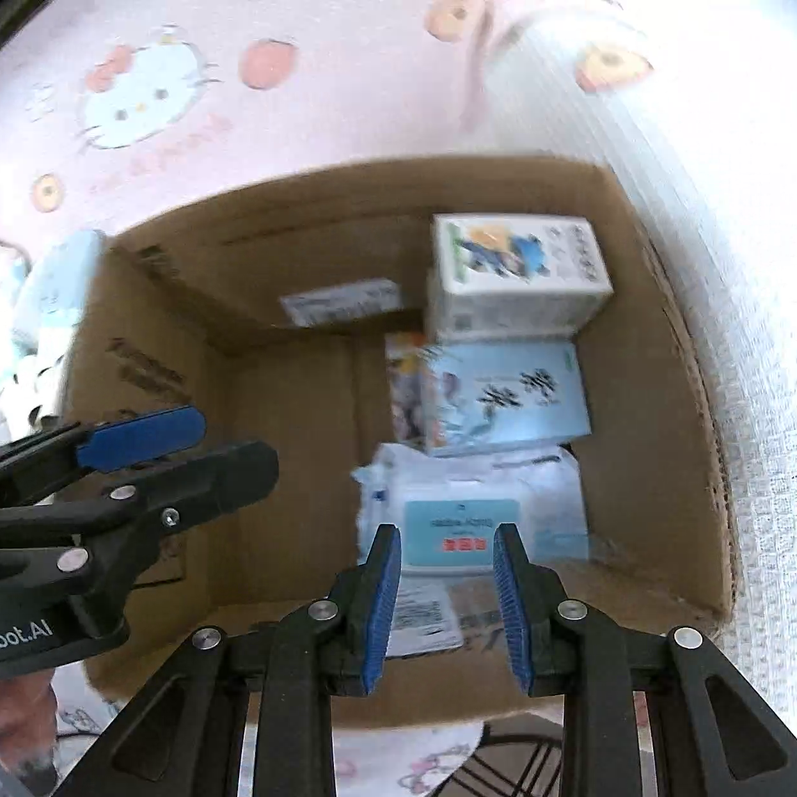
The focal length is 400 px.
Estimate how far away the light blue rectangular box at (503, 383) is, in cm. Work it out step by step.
Real span ≈ 5.7 cm
Endpoints: (500, 342), (508, 450)
Span in pixels = sqrt((508 - 500)^2 + (450 - 342)^2) = 108 px
Depth = focal length * real span / span in pixels = 400 * 5.7 / 108 = 21.1 cm
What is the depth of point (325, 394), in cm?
25.8
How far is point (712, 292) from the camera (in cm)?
13.9
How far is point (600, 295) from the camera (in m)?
0.17
